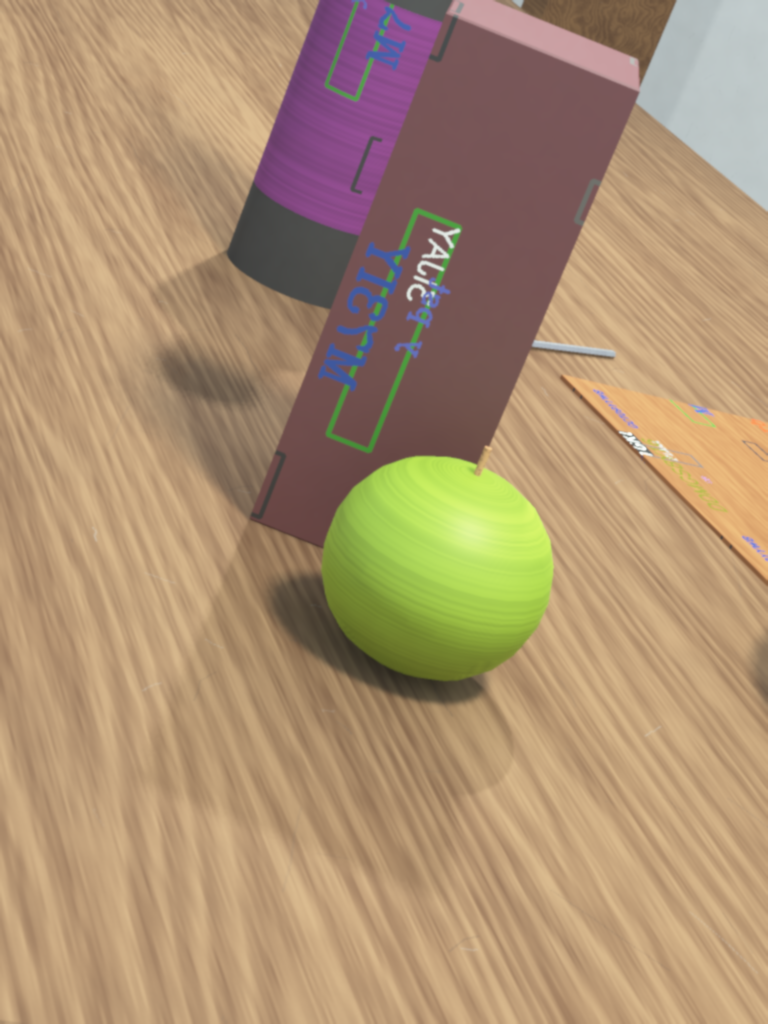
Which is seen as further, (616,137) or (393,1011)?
(616,137)

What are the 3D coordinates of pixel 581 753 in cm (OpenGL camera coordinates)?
(6.6, -8.1, -78.0)

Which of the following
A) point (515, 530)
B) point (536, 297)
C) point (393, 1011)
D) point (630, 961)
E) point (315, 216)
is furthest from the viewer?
point (315, 216)

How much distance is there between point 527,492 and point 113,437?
0.205m

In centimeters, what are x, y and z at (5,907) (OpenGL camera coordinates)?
(-9.3, -9.8, -57.2)

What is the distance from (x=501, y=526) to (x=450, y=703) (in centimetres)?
6.6

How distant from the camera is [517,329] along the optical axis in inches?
32.38

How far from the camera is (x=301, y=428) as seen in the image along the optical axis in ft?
2.764

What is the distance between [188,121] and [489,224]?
60.7 cm

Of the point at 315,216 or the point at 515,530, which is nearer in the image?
the point at 515,530

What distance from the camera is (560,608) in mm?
893

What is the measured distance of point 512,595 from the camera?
2.470 feet

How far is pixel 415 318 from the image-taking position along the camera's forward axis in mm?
825

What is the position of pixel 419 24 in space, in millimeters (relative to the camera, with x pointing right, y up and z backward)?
(17, 228, -1085)

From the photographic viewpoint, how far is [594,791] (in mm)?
757

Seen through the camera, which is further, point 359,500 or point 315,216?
point 315,216

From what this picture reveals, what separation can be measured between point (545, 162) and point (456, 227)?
0.039 metres

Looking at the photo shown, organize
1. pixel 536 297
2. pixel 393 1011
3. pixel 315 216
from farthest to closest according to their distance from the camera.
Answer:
pixel 315 216, pixel 536 297, pixel 393 1011

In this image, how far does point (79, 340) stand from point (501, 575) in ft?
0.938

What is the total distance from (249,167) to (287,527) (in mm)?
524

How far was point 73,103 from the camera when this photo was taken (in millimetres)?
1319

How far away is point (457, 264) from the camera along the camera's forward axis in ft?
2.679

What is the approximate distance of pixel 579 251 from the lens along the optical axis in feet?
4.780
